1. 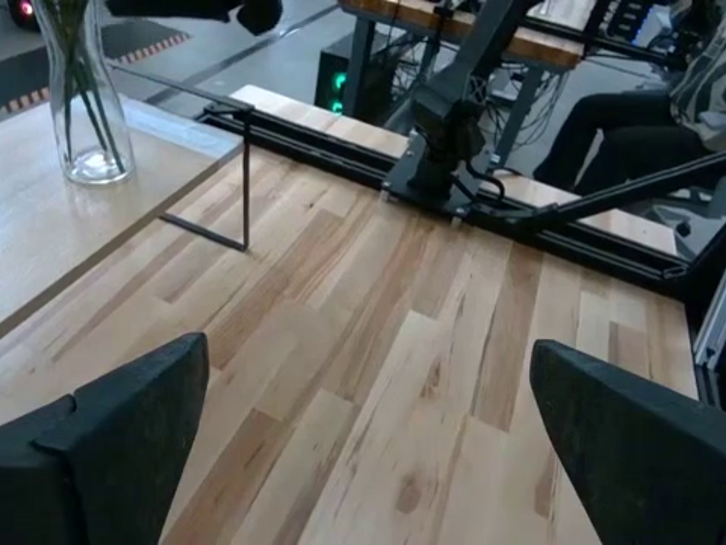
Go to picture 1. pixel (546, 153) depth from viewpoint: 8.4 ft
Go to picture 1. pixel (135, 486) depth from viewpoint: 0.2 ft
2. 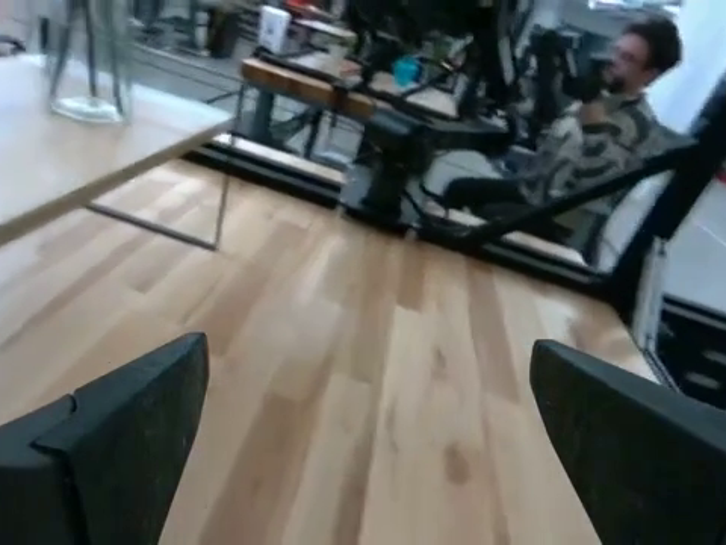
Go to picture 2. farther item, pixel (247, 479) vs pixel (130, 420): pixel (247, 479)
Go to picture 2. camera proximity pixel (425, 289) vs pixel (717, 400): pixel (425, 289)
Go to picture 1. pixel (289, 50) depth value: 11.3 ft
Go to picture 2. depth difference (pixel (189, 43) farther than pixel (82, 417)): 15.4 ft
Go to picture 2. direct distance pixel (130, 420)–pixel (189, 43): 18.0 ft
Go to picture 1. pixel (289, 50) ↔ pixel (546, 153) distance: 6.4 ft
